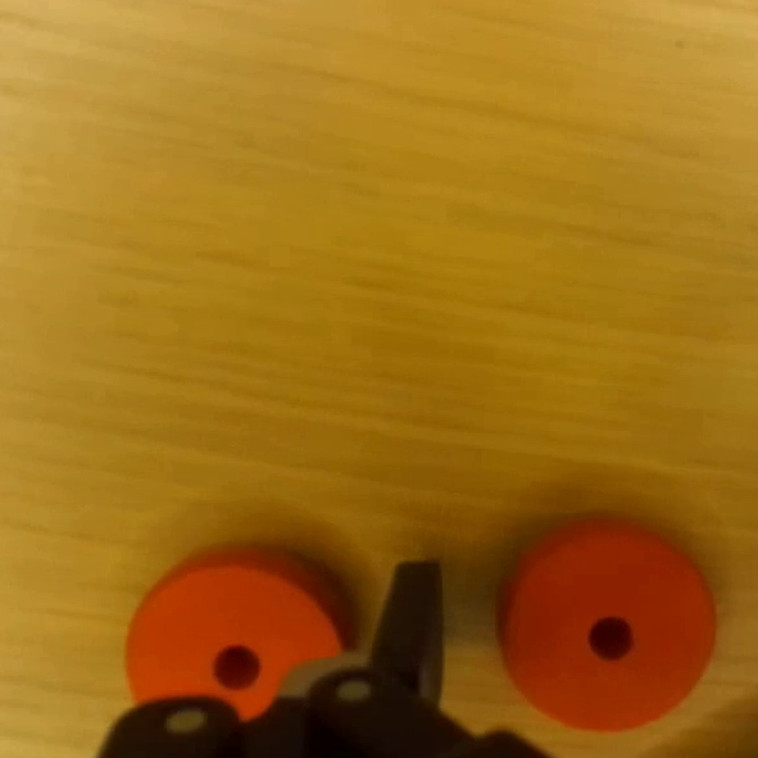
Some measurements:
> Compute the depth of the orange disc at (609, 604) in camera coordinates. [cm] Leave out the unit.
15.3
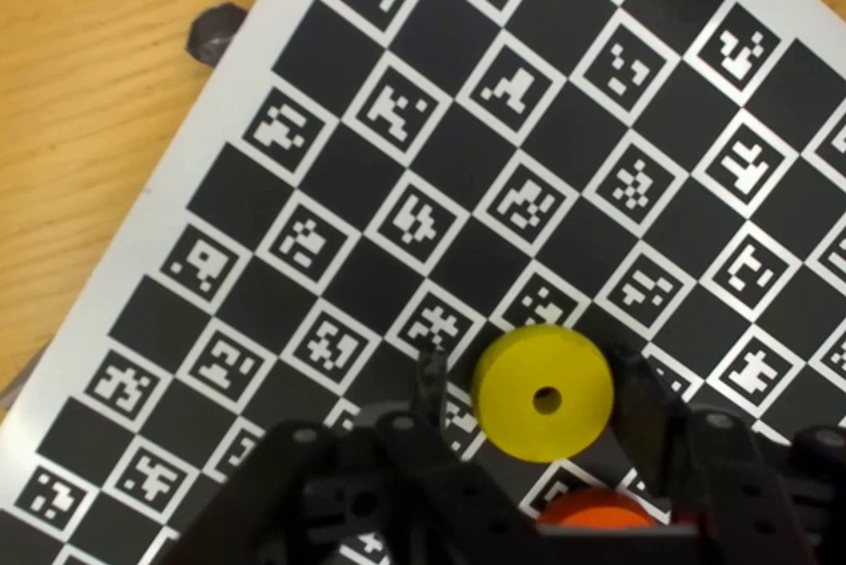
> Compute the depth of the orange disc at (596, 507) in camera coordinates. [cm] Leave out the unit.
16.8
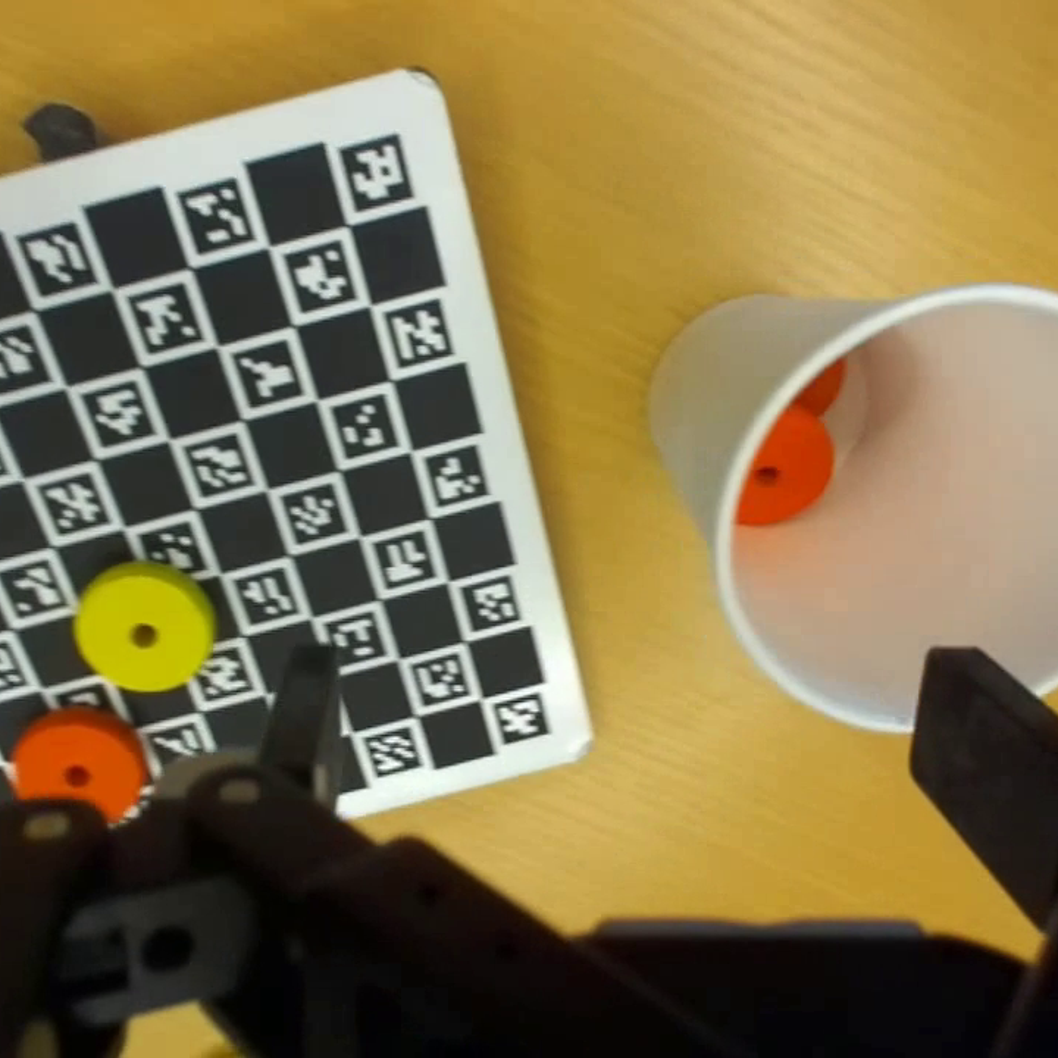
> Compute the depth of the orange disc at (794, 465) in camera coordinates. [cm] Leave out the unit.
28.9
